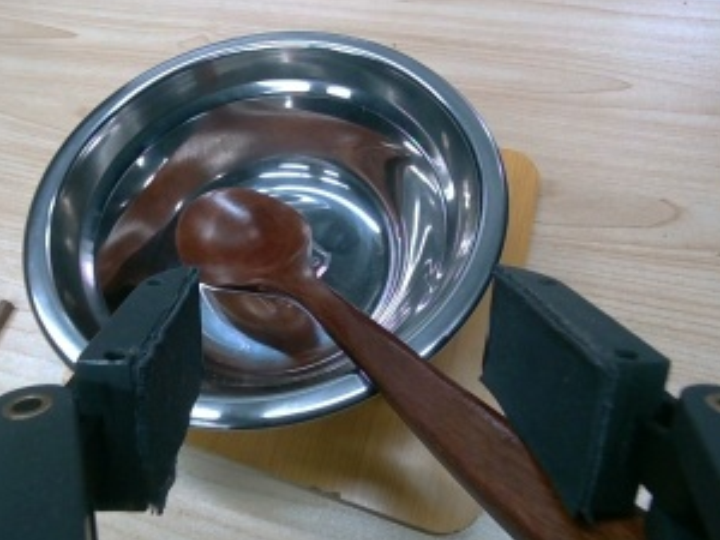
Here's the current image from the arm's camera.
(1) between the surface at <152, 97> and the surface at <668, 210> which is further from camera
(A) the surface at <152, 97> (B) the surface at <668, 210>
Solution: (B)
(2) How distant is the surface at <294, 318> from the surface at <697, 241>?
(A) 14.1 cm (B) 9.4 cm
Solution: (A)
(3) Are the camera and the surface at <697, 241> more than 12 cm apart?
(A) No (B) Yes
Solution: (B)
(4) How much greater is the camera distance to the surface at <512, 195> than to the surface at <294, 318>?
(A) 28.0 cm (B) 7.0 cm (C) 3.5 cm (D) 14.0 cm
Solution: (C)
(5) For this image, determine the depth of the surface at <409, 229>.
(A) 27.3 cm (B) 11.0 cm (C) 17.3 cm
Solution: (C)
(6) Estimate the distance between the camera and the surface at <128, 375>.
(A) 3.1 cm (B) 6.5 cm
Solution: (B)
